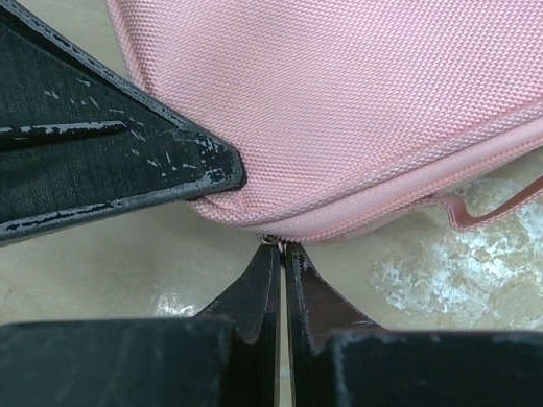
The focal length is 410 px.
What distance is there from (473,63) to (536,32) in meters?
0.02

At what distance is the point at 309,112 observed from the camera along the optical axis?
123mm

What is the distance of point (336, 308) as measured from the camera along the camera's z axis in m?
0.09

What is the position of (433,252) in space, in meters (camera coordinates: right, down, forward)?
(0.083, 0.025, 0.206)

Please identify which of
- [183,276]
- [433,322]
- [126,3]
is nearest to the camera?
[126,3]

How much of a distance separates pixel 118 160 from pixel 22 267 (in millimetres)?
170

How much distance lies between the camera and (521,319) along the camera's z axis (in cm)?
19.5

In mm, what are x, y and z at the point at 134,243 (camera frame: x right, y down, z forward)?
(-76, 22, 231)

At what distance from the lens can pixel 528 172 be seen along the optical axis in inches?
8.05

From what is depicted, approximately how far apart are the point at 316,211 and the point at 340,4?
66 mm

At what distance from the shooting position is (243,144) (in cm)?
12.6

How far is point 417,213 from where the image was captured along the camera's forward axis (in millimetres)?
211

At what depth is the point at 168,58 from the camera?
13.1cm

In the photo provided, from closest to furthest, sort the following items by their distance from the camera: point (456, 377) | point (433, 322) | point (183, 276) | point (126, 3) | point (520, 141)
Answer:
point (456, 377) < point (520, 141) < point (126, 3) < point (433, 322) < point (183, 276)

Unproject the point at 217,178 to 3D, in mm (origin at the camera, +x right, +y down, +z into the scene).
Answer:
(-16, -7, 124)

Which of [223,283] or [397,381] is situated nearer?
[397,381]

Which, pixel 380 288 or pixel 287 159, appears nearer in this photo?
pixel 287 159

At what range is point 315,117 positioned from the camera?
0.400 ft

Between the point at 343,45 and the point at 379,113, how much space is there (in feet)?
0.08

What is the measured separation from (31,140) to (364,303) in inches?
6.46

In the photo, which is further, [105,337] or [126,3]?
[126,3]

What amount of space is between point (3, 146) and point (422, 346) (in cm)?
10.3

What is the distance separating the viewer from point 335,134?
0.12m
